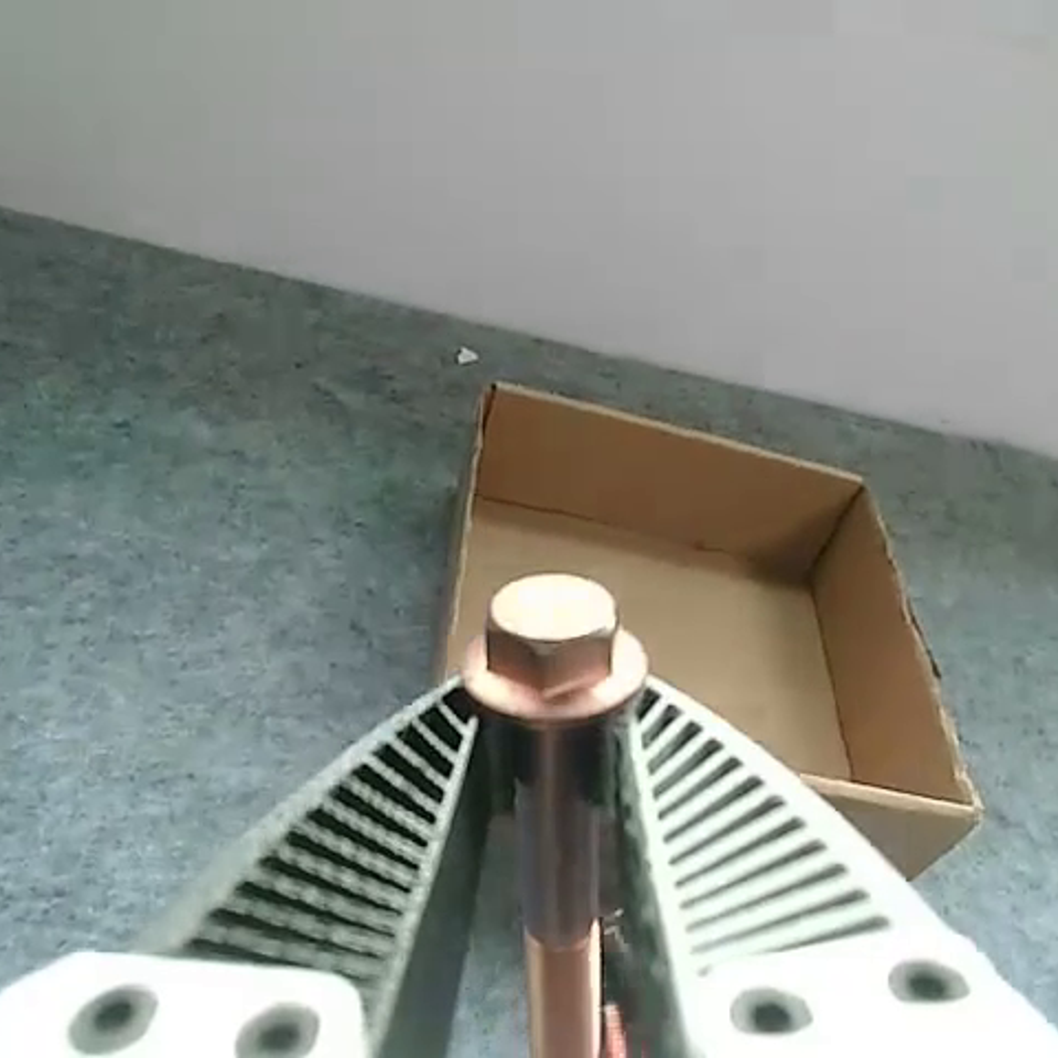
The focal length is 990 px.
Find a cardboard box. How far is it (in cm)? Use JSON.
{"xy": [743, 556], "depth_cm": 40.5}
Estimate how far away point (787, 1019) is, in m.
0.073
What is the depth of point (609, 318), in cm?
48.2
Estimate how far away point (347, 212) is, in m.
0.434
